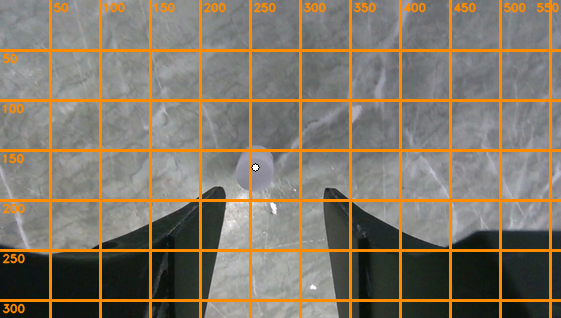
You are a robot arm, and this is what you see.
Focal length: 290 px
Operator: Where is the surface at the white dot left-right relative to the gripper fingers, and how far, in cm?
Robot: Left by 1.0 cm
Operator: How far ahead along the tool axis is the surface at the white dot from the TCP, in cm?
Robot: 1.0 cm
